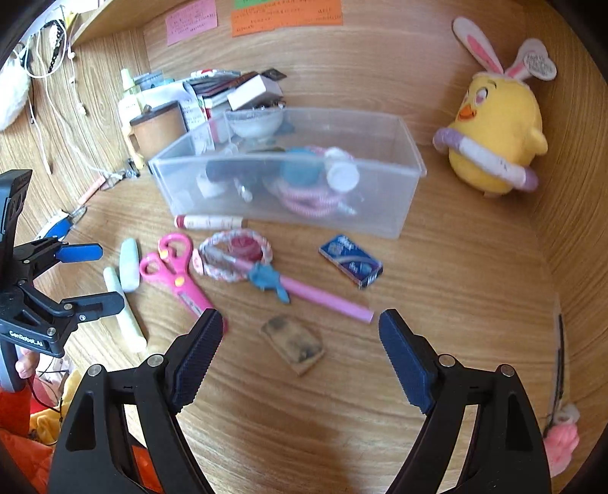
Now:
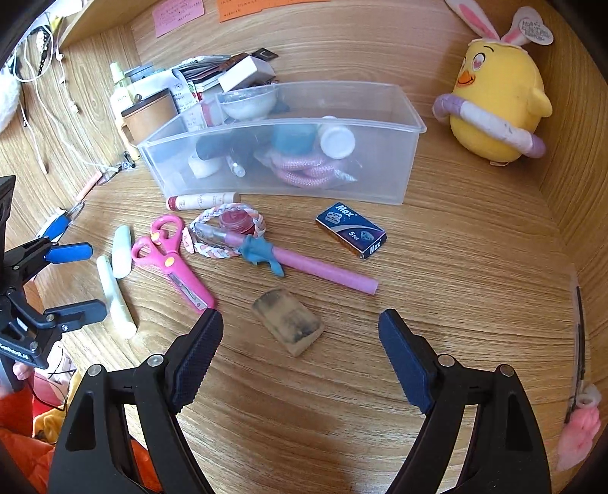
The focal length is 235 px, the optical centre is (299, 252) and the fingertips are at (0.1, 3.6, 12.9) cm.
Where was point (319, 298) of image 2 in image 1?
[320, 324]
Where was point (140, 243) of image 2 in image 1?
[148, 259]
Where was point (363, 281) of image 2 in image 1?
[360, 309]
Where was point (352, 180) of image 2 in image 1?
[354, 213]
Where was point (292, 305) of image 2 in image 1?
[296, 330]
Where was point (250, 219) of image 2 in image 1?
[258, 246]
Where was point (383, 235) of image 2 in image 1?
[380, 268]
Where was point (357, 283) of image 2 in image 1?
[355, 311]
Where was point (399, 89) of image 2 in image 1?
[402, 121]
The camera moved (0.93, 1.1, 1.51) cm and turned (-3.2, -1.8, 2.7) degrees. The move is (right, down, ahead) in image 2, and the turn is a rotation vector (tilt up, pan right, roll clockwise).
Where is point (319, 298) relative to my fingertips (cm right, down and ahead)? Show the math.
Match in image 1: (320, 324)
Lens distortion: too large to triangulate
Estimated depth ≈ 14.2 cm
Right of the camera = (x − centre x) × depth / focal length = (319 − 299) × 14.2 / 235 = 1.2 cm
Down from the camera = (y − centre y) × depth / focal length = (298 − 252) × 14.2 / 235 = 2.8 cm
Offset = (right, down, depth) − fingertips = (1.2, 2.8, 14.2) − (0.1, 3.6, 12.9) = (1.1, -0.8, 1.3) cm
Is that point where the fingertips would close? maybe
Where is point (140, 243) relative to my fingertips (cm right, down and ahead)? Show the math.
Match in image 1: (148, 259)
Lens distortion: too large to triangulate
Estimated depth ≈ 19.0 cm
Right of the camera ≈ -15.3 cm
Down from the camera ≈ -0.8 cm
Offset = (right, down, depth) − fingertips = (-15.3, -0.8, 19.0) − (0.1, 3.6, 12.9) = (-15.4, -4.4, 6.1) cm
Is that point where the fingertips would close? no
